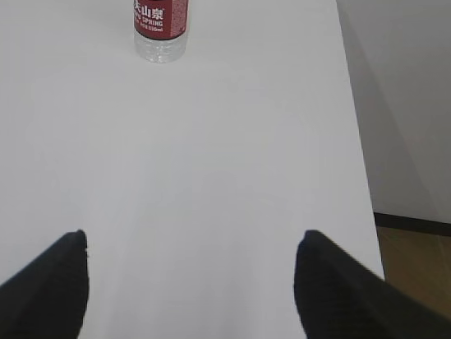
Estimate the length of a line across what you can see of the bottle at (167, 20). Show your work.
Actual span ≈ 6.2 cm
Opposite edges: (133, 20), (187, 20)
Span in pixels = 187 − 133 = 54 px
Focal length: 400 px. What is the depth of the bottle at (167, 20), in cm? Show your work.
Depth = focal length × actual span / span in pixels = 400 × 6.2 / 54 = 45.9 cm
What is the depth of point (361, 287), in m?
0.085
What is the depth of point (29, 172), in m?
0.378
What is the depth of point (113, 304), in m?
0.310
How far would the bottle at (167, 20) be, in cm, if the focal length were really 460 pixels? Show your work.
Depth = focal length × actual span / span in pixels = 460 × 6.2 / 54 = 52.8 cm
